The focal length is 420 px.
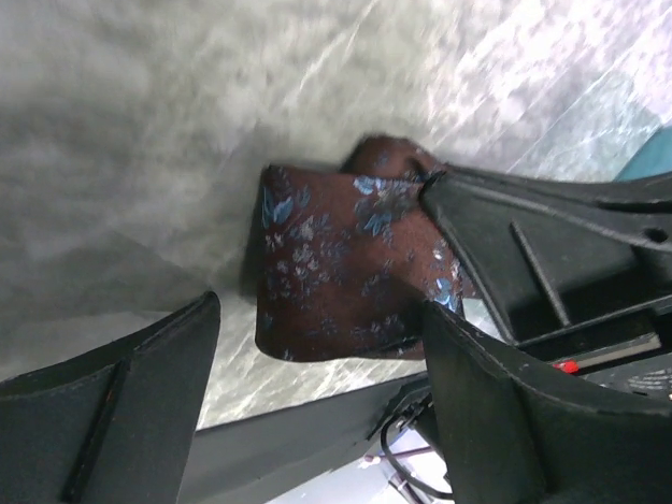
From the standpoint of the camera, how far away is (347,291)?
0.14 m

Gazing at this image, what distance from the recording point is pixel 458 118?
18.3 cm

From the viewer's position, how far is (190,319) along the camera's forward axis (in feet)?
0.40

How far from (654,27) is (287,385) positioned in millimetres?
317

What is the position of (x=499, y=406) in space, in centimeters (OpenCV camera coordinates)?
(3.0, 2.9, 7.8)

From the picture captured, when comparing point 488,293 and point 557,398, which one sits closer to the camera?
point 557,398

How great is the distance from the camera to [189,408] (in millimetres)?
119

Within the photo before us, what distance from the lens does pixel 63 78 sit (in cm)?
8.2

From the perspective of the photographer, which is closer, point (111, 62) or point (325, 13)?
point (111, 62)

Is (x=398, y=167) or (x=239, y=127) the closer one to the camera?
(x=239, y=127)

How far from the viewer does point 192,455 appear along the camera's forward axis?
0.690 feet

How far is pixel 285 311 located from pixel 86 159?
0.07 metres

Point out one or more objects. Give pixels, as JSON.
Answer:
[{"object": "tie", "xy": [327, 263]}]

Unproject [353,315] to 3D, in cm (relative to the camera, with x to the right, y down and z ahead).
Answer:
(0.6, 2.2, 14.4)

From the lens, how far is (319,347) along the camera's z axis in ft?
0.47

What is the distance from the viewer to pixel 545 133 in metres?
0.26

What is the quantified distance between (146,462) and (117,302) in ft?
0.16

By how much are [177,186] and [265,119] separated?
0.03 metres
